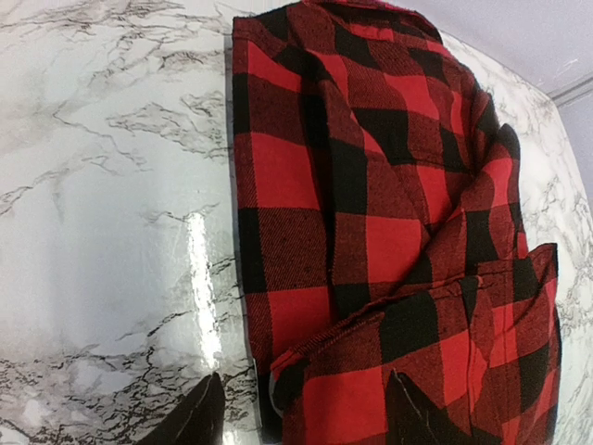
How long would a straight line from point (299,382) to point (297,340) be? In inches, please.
1.0 inches or so.

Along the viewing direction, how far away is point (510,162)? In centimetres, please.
I'd say 21.1 centimetres.

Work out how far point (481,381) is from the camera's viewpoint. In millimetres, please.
It's about 153 millimetres away.

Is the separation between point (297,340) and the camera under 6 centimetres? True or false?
false

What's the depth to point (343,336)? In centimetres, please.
It's about 12.2 centimetres away.

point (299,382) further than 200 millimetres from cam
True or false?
false

